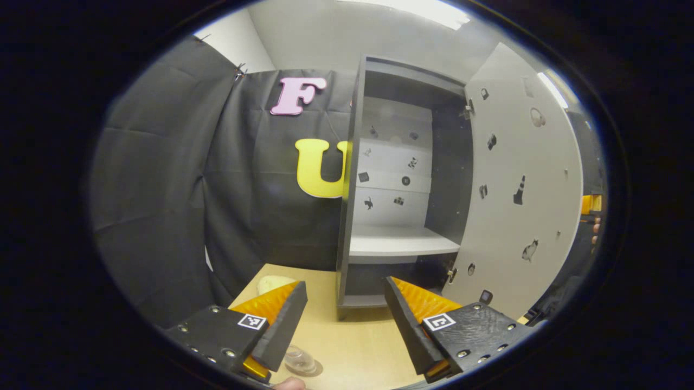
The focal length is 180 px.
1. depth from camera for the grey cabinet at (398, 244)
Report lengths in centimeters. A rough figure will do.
Estimated at 51 cm.
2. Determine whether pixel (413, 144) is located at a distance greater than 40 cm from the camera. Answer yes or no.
Yes
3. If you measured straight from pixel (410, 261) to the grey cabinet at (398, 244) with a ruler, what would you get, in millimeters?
Approximately 356 mm.
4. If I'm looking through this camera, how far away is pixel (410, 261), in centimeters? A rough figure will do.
Roughly 77 cm from the viewpoint.
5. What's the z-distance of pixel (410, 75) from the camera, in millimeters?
Depth: 404 mm.
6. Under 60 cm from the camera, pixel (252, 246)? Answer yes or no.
No
